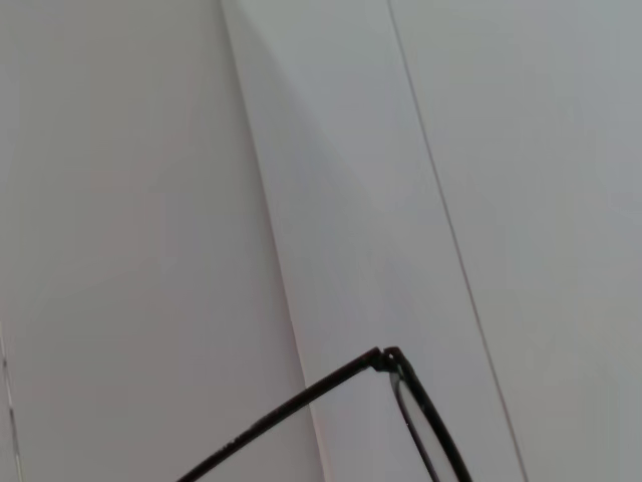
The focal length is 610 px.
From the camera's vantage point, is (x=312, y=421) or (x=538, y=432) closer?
(x=538, y=432)

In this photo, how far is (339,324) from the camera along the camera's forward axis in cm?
65.4

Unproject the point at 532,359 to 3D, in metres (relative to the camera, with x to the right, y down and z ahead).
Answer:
(0.160, 0.092, 0.478)

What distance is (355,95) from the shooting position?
61.1 centimetres

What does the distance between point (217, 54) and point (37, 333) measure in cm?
39.1

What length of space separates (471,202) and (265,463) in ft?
1.261

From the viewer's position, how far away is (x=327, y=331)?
0.672 m

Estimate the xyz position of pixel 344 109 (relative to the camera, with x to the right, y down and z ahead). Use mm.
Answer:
(17, -136, 624)

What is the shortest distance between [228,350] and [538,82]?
0.437 metres

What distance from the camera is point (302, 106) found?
2.213 ft

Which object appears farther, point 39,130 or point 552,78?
point 39,130

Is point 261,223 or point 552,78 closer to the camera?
point 552,78

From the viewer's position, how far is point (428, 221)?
548 mm

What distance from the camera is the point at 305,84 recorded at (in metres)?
0.670

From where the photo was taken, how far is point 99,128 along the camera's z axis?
69.7cm

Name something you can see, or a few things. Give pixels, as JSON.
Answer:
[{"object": "glasses", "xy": [400, 381]}]

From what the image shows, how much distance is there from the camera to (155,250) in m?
0.689

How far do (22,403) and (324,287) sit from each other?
0.322 m
